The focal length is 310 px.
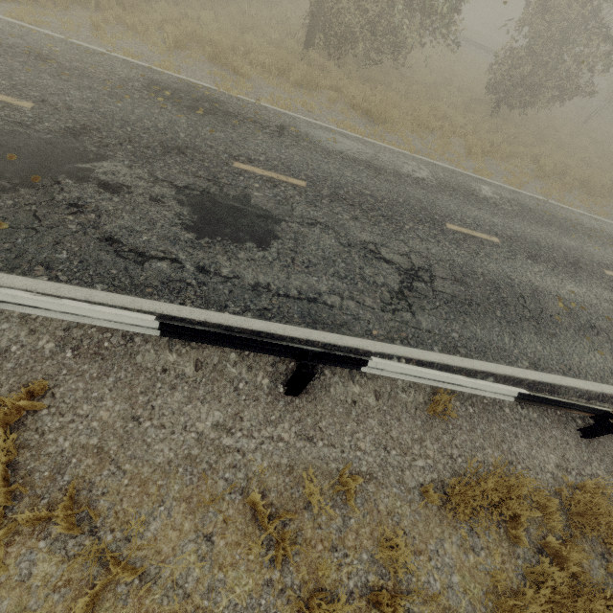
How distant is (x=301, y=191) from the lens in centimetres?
635

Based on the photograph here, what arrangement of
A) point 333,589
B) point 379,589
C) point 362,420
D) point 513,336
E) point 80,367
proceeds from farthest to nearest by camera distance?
point 513,336 > point 362,420 > point 80,367 > point 379,589 > point 333,589

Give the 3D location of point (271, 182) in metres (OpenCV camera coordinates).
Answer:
(-0.71, -2.52, 6.22)

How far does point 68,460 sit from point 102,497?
1.67ft

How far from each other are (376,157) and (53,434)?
29.1 feet

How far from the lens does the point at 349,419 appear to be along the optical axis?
4066mm

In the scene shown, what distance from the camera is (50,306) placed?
303cm

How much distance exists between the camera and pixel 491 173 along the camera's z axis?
10703 mm

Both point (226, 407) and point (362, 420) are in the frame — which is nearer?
point (226, 407)

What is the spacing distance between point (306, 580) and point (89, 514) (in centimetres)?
214

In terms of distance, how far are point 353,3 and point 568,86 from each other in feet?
33.7

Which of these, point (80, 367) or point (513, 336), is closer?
point (80, 367)

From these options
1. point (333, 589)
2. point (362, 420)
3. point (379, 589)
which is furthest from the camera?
point (362, 420)

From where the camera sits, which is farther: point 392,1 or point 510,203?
point 392,1

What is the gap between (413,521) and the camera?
356cm

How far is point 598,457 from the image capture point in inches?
193

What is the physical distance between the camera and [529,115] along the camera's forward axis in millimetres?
17828

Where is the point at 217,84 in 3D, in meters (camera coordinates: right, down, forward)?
(-2.38, -5.96, 8.23)

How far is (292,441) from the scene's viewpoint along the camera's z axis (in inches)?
146

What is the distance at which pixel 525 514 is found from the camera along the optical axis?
368 cm

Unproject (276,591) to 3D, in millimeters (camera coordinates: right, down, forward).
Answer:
(-283, 2675, 2877)

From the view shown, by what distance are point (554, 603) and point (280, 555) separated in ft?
10.2

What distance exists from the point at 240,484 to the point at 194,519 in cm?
52
